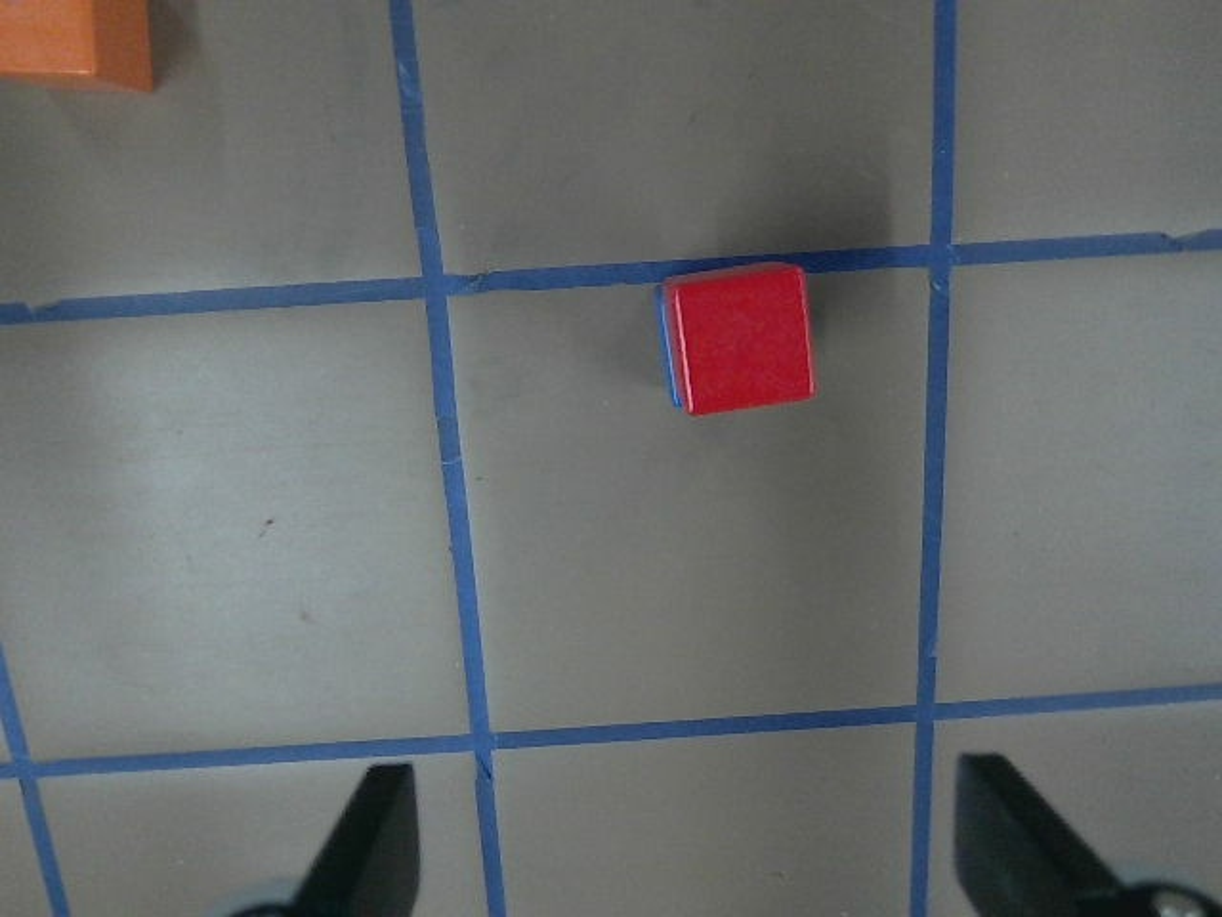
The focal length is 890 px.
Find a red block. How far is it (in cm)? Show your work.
Location: (736, 325)
Endpoints: (666, 348), (808, 328)
Size in the image = sqrt((808 - 666)^2 + (348 - 328)^2) = 143 px
Physical size ≈ 5.9 cm
Depth = focal length * physical size / size in the image = 890 * 5.9 / 143 = 36.7 cm
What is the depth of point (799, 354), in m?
0.367
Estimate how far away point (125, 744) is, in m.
0.471
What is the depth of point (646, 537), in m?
0.449
